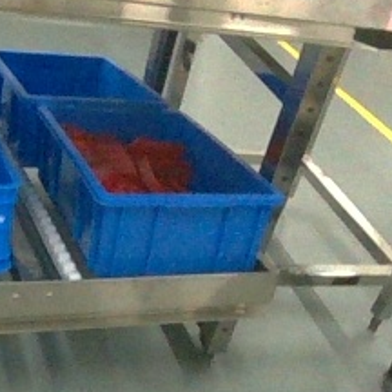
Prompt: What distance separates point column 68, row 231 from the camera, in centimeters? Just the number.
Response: 142.1

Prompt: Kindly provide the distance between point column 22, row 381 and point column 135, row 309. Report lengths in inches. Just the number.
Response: 14.2

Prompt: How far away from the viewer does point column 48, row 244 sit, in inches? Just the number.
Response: 53.4

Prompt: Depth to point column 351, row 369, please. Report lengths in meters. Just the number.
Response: 1.755

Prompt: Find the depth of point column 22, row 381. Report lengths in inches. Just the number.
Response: 57.9

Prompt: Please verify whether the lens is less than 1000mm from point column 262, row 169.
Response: no

